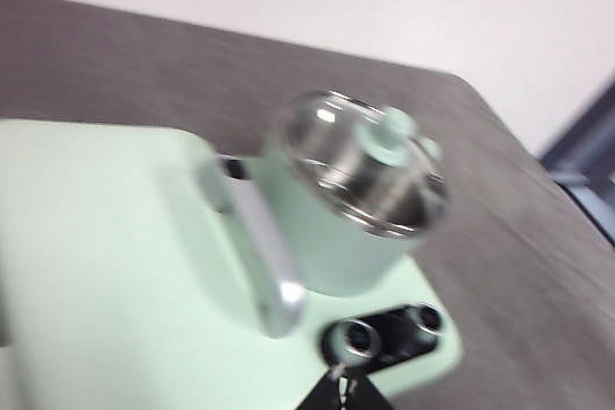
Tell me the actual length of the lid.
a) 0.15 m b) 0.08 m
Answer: a)
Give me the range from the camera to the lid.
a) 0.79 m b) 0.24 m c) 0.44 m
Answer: c)
